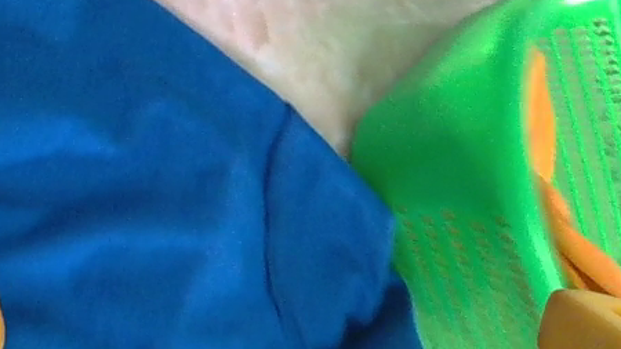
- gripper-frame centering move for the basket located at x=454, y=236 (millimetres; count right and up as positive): [77, -72]
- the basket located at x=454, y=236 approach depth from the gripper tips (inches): 4.4
